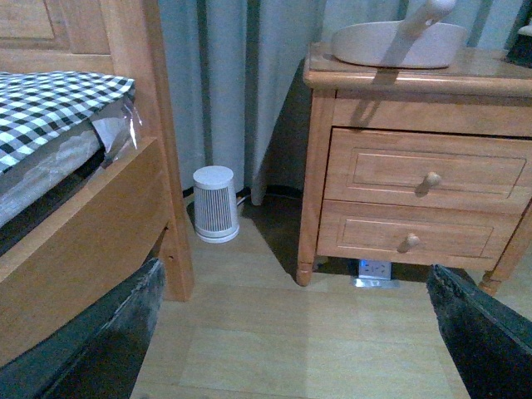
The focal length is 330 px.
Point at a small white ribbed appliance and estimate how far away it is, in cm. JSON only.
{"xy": [214, 204], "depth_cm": 91.7}
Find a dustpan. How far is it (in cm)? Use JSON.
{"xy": [399, 41], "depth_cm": 51.7}
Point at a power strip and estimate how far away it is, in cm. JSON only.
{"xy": [373, 270], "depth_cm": 81.5}
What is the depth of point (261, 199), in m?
1.045
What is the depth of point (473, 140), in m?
0.563
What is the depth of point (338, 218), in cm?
68.2
